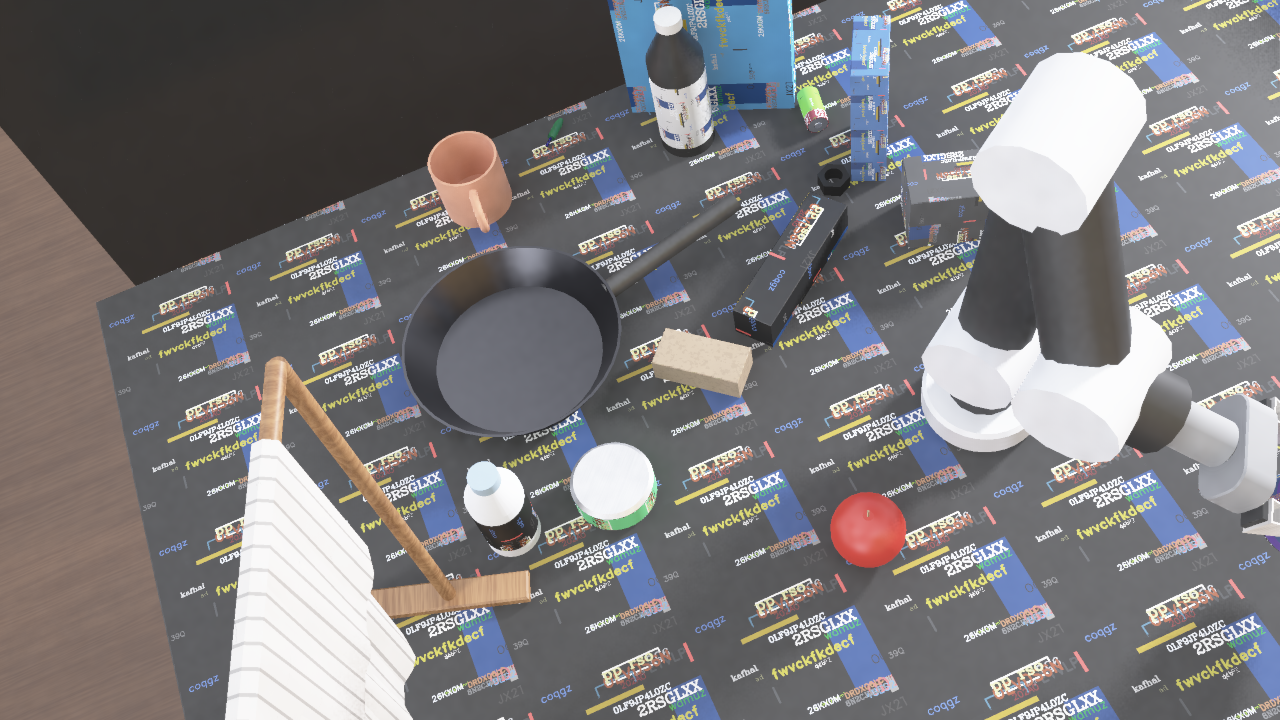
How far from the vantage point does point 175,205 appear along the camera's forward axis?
1.721 m

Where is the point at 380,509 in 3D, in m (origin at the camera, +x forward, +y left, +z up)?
(1.097, 0.219, -0.126)

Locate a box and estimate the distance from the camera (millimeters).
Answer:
[790,269], 1385 millimeters

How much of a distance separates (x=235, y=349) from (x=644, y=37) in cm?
58.7

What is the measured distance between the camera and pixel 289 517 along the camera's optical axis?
34.13 inches

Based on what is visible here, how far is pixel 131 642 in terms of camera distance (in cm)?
217.5

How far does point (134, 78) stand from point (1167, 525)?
48.84 inches

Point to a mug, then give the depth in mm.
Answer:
(466, 166), 1554 mm

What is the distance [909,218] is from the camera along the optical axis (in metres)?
1.386

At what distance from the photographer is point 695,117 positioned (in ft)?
4.875

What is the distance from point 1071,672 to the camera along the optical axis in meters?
1.171

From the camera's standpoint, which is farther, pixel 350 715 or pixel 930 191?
pixel 930 191

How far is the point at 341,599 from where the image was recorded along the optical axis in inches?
37.10

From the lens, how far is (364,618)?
3.239 feet

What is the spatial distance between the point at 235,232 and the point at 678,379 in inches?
29.95

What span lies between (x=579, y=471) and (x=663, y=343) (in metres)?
0.169

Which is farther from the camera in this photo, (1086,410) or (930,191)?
(930,191)

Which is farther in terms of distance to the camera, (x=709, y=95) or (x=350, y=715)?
(x=709, y=95)

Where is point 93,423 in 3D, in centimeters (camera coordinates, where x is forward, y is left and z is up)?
(241.6, 101.3, -11.8)
